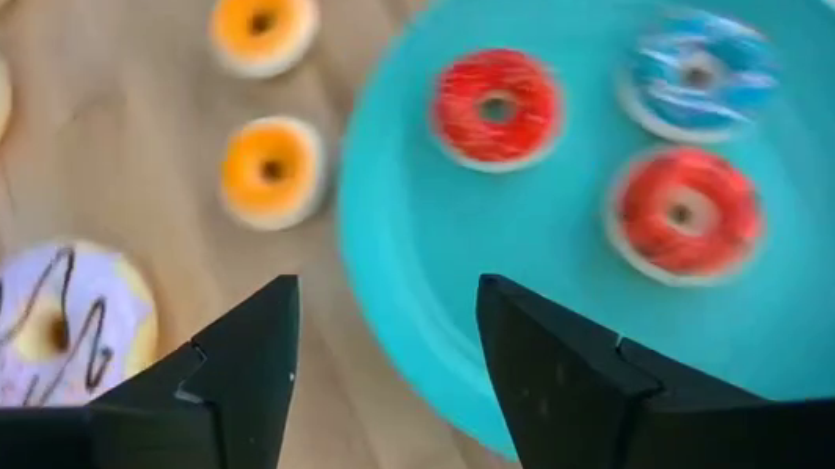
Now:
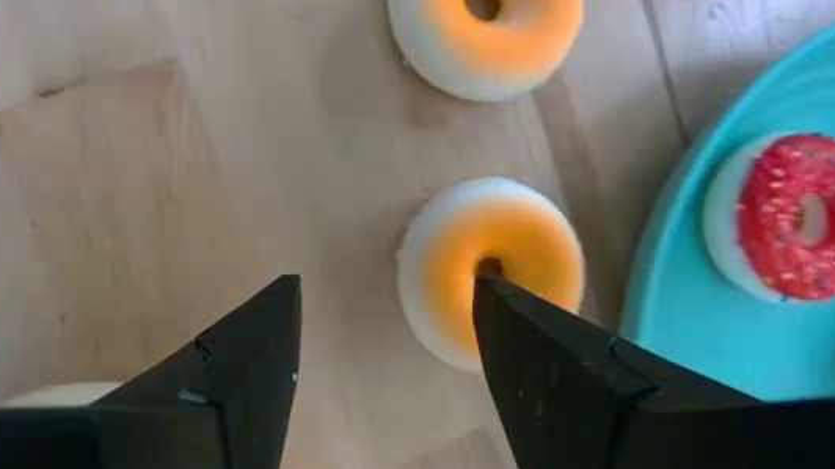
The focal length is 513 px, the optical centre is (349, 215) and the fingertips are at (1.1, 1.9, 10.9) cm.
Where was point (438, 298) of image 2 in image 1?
[232, 185]
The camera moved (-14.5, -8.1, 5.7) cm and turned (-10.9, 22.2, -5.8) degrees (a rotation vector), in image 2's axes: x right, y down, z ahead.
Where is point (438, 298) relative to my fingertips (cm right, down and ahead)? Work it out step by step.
In image 1: (232, 185)
Lens distortion: small
Without the rotation = (232, 185) rotated by (10.9, -22.2, 5.8) degrees = (-10, 41)
Shift in x = -10 - 438 = -448 px
Pixels from centre = -10 - 349 = -359 px
Depth = (focal length * move right - pixels from centre * move ahead) / shift = (513 * (-14.5) - (-359) * 5.7) / (-448) = (-7438.5 - (-2046.3)) / (-448) = -5392.2 / (-448) = 12.0 cm
Right of the camera = (x - centre x) * depth / focal length = (438 - 349) * 12.0 / 513 = 2.1 cm
Down from the camera = (y - centre y) * depth / focal length = (298 - 215) * 12.0 / 513 = 1.9 cm
Offset = (right, down, depth) - fingertips = (2.1, 1.9, 12.0) - (1.1, 1.9, 10.9) = (1.0, 0.0, 1.1) cm
Between the fingers? maybe
